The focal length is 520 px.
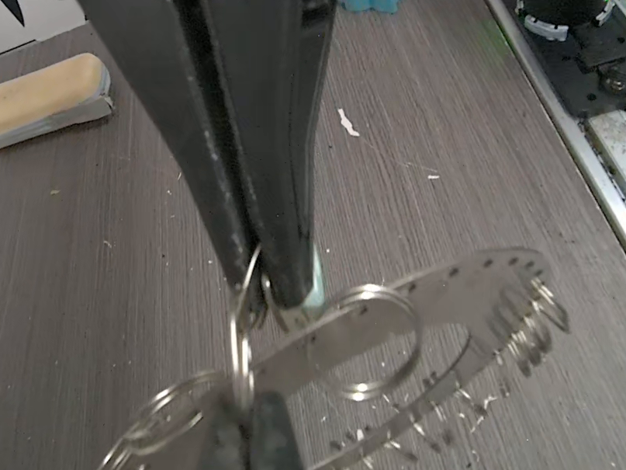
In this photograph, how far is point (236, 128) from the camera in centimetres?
9.3

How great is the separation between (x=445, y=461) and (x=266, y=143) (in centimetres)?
30.6

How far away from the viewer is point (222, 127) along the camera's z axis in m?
0.096

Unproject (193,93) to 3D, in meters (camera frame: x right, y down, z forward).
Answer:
(-0.022, -0.024, 0.091)

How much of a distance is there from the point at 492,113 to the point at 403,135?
0.234 feet

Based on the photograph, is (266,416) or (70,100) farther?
(70,100)

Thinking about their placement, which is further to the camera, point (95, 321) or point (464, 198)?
point (95, 321)

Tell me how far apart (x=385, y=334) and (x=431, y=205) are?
0.317m

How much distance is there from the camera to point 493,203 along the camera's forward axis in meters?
0.408

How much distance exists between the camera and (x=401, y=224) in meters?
0.418

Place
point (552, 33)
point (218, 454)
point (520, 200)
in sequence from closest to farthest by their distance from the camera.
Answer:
point (218, 454) < point (520, 200) < point (552, 33)

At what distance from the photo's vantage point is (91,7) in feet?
0.281

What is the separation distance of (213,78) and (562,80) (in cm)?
40.2

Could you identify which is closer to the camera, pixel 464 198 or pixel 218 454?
pixel 218 454

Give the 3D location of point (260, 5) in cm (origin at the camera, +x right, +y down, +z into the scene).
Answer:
(-0.9, -3.7, 8.4)

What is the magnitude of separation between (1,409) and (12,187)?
0.223 m

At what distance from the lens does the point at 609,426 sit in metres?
0.343

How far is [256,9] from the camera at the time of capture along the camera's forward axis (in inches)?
3.32

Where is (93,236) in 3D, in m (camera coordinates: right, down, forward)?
(-0.212, 0.001, 0.489)

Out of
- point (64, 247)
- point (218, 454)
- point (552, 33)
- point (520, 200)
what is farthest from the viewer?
point (64, 247)

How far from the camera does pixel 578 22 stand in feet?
1.405

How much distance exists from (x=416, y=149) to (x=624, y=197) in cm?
14.3

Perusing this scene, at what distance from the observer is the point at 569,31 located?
43.7cm
